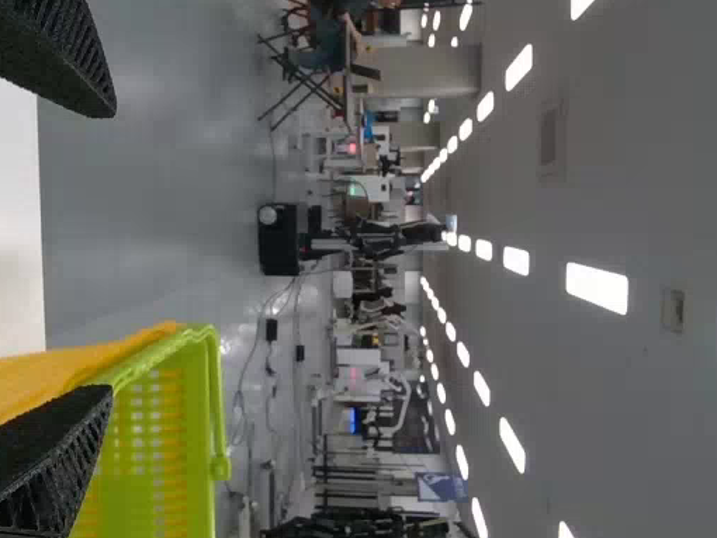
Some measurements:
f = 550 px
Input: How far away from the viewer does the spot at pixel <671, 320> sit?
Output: Approx. 10.9 ft
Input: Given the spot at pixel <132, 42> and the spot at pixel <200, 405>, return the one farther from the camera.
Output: The spot at pixel <132, 42>
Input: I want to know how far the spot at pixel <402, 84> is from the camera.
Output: Approx. 25.4 ft
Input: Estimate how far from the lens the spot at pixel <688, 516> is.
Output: Approx. 10.4 ft
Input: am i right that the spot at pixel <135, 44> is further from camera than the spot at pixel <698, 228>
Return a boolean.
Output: False
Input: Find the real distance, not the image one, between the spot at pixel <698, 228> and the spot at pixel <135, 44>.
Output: Approx. 9.7 ft
